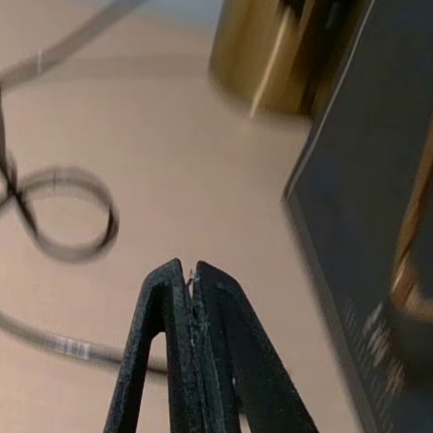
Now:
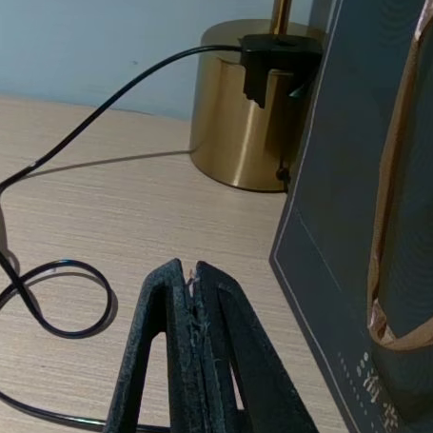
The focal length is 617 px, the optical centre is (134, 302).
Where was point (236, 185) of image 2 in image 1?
[257, 102]
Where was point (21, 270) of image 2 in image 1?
[18, 175]
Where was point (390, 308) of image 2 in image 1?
[422, 266]
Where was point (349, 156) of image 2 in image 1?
[395, 90]
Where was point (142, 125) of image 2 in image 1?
[162, 25]
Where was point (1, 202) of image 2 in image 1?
[2, 97]
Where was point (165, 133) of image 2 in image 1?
[186, 36]
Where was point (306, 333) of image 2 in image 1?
[315, 276]
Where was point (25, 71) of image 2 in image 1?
out of view
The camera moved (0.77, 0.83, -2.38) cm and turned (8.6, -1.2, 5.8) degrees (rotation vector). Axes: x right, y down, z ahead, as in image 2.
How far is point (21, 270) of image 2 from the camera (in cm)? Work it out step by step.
Same point in image 1: (18, 175)
Lens distortion: small
Corrected for the turn = (18, 175) rotated by (-8.6, 1.2, -5.8) degrees = (26, 281)
Disparity in y = 281 - 270 = 11 px
Pixels from centre = 281 - 302 = -21 px
Depth = (focal length * move down - pixels from centre * move ahead) / disparity = (617 * 0.83 - (-21) * (-2.38)) / 11 = (512.11 - 49.98) / 11 = 462.13 / 11 = 42.0 cm
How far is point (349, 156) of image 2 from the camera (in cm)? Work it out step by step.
Same point in image 1: (395, 90)
Lens distortion: small
Corrected for the turn = (395, 90) rotated by (-8.6, 1.2, -5.8) degrees = (382, 163)
Disparity in x = 382 - 349 = 33 px
Pixels from centre = 382 - 134 = 248 px
Depth = (focal length * move right - pixels from centre * move ahead) / disparity = (617 * 0.77 - 248 * (-2.38)) / 33 = (475.09 - (-590.24)) / 33 = 1065.33 / 33 = 32.3 cm
